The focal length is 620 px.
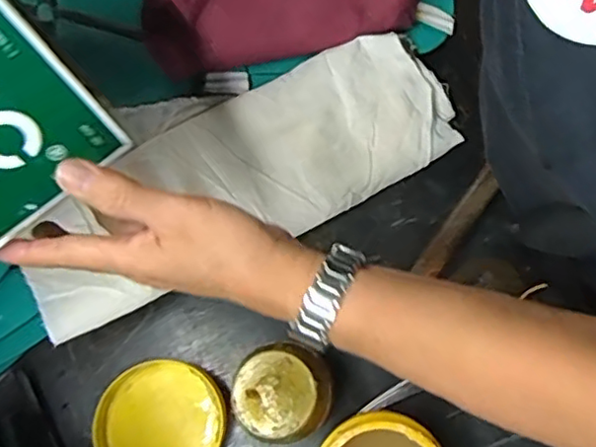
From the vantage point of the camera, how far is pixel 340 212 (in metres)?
0.51

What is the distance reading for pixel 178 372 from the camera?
1.603 ft

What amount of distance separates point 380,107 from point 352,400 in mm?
235

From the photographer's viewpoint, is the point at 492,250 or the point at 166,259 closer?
the point at 166,259

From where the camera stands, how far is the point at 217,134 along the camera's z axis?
1.617 feet

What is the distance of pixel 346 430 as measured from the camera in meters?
0.40

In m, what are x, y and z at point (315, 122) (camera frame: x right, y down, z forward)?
(0.015, -0.080, 0.495)

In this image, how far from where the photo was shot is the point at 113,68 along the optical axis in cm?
50.3

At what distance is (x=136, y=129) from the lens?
1.614 feet

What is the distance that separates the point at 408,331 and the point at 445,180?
9.54 inches

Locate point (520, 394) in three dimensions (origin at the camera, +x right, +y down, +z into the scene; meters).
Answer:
(0.108, 0.083, 0.293)

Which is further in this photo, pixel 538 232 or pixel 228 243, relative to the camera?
pixel 538 232

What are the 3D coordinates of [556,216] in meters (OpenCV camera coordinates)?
(0.160, -0.004, 0.372)

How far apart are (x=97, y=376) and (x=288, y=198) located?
8.08 inches

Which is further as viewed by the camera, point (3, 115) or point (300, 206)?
point (300, 206)

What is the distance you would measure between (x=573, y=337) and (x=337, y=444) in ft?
0.56

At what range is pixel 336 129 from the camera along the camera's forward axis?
499mm

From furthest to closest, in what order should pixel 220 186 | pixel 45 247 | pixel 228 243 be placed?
pixel 220 186 → pixel 45 247 → pixel 228 243

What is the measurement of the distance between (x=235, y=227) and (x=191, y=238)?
0.02m

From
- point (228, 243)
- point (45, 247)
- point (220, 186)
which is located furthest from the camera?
point (220, 186)

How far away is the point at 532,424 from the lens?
0.30 m

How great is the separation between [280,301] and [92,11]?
335 millimetres

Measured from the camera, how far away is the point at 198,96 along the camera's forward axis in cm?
50.2
